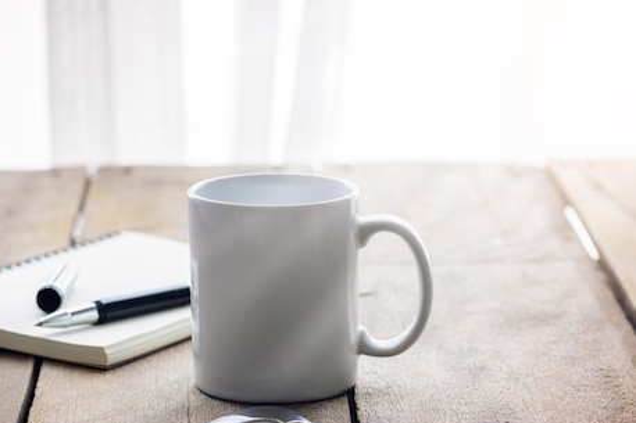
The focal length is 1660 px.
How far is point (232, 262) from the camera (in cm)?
74.0
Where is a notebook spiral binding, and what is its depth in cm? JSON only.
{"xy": [9, 266], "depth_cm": 92.0}
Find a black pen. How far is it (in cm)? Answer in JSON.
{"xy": [118, 308], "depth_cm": 83.6}
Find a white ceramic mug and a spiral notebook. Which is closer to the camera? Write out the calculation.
White ceramic mug: pixel (283, 287), depth ≈ 74.0 cm
Spiral notebook: pixel (18, 307), depth ≈ 85.5 cm
Comparison: 74.0 < 85.5
Closer to the camera: white ceramic mug
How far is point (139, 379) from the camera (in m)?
0.789
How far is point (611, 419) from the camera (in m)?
0.735
